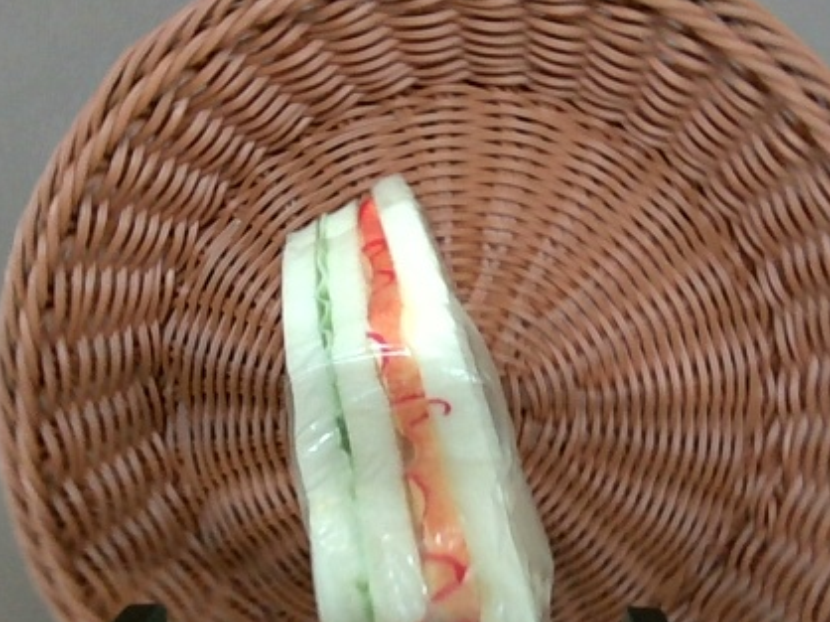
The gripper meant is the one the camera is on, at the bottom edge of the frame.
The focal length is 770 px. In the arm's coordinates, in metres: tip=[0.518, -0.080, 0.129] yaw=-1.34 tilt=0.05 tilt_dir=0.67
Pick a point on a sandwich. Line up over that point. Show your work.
Sandwich: pixel (404, 444)
Going straight down, the gripper lands at: (403, 610)
Offset right in the picture ~ -0.001 m
Offset up in the picture ~ 0.032 m
Picture right, in the arm's axes = (cos(yaw), sin(yaw)) = (cos(-1.34), sin(-1.34)) = (0.229, -0.973)
Picture up, in the arm's axes = (-sin(yaw), cos(yaw)) = (0.973, 0.229)
Move = offset right * picture right + offset up * picture up = -0.001 * (0.229, -0.973) + 0.032 * (0.973, 0.229) = (0.031, 0.008) m
New position = tip + move = (0.518, -0.080) + (0.031, 0.008) = (0.549, -0.072) m
Length of the move = sqrt(0.031**2 + 0.008**2) = 0.032 m
Lined up to begin with (within 0.02 m)? 0.032 >= 0.02, so no
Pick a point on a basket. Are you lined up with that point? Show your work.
Basket: pixel (711, 285)
Going straight down, the gripper lands at: (403, 610)
Offset right in the picture ~ 0.099 m
Offset up in the picture ~ 0.069 m
Picture right, in the arm's axes = (cos(yaw), sin(yaw)) = (cos(-1.34), sin(-1.34)) = (0.229, -0.973)
Picture up, in the arm's axes = (-sin(yaw), cos(yaw)) = (0.973, 0.229)
Move = offset right * picture right + offset up * picture up = 0.099 * (0.229, -0.973) + 0.069 * (0.973, 0.229) = (0.090, -0.081) m
New position = tip + move = (0.518, -0.080) + (0.090, -0.081) = (0.608, -0.161) m
Length of the move = sqrt(0.090**2 + (-0.081)**2) = 0.121 m
Lined up (within 0.02 m)? 0.121 >= 0.02, so no
